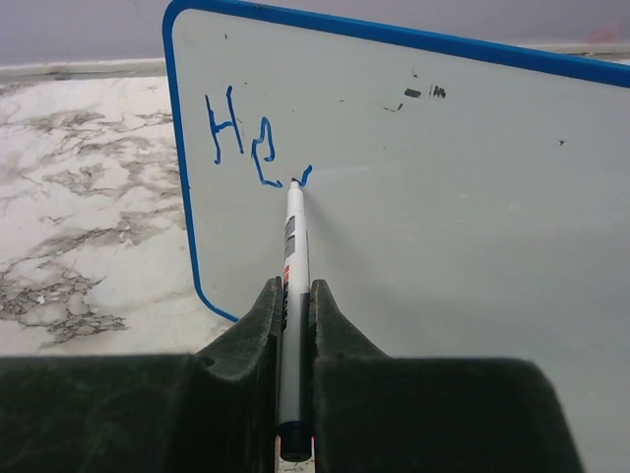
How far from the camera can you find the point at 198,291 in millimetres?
292

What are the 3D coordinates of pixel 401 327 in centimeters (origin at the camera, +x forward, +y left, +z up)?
(21.8, -4.7, -5.0)

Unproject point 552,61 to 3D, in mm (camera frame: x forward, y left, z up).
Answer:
(125, -77, 58)

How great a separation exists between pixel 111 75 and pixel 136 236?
0.276 metres

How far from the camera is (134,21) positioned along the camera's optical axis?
47.7cm

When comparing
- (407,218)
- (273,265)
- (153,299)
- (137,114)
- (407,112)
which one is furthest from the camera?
(137,114)

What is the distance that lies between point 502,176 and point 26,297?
39.1 cm

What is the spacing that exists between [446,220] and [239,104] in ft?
0.368

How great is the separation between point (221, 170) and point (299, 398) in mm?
154

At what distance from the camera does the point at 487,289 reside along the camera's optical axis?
18.0 centimetres

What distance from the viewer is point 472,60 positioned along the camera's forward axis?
0.442 feet

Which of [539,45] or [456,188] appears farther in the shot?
[539,45]

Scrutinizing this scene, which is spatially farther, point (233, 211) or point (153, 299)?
point (153, 299)

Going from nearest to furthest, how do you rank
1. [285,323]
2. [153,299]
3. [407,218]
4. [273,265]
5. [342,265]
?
[285,323] < [407,218] < [342,265] < [273,265] < [153,299]

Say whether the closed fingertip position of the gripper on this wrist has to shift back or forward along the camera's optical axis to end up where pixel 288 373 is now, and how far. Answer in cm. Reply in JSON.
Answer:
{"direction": "back", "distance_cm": 5.0}

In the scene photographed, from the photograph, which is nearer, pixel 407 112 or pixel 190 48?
pixel 407 112

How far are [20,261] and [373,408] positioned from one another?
17.14 inches

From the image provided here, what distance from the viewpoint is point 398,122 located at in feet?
0.517

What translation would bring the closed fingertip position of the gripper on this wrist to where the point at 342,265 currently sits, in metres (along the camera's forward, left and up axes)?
(0.064, -0.019, 0.005)

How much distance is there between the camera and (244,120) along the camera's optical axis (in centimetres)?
19.1

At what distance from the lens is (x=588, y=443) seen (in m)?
0.202

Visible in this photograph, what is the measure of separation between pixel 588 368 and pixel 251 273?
0.621 feet

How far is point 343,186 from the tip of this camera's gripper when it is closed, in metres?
0.061

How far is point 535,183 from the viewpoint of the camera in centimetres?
14.6

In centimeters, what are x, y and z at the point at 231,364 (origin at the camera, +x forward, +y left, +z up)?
(7.3, 1.6, -2.4)

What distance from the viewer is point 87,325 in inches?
12.64

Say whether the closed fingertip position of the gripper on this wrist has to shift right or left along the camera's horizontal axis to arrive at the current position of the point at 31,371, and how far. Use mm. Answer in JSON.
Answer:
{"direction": "left", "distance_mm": 20}
